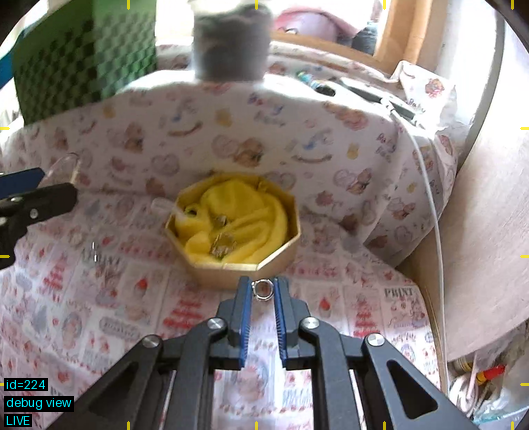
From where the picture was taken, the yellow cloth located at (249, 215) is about 8.4 inches away.
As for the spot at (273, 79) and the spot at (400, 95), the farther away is the spot at (400, 95).
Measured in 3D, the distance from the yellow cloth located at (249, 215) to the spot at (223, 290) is 3.1 inches.
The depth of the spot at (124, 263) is 7.1 inches.
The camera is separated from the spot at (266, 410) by 4.2 inches.
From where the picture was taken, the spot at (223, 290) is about 7.1 inches away.
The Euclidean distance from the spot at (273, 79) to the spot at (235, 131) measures 2.9 inches.
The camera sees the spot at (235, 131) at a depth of 7.6 inches.
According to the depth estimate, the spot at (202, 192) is 9.0 inches from the camera.
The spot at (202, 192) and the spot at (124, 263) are 4.5 inches apart.
